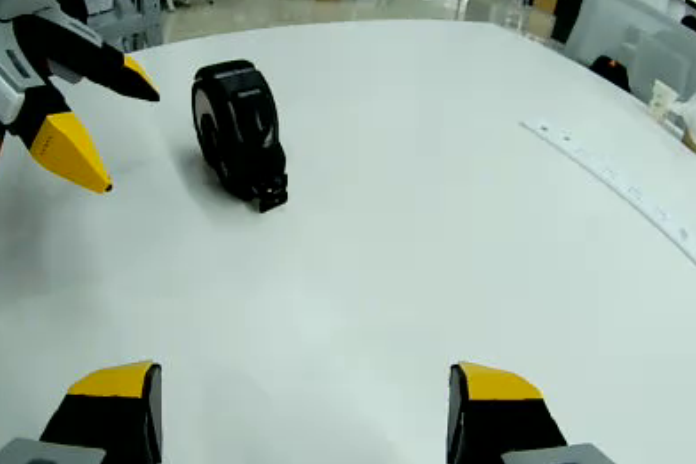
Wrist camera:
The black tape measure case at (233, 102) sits 0.243 meters from the camera.
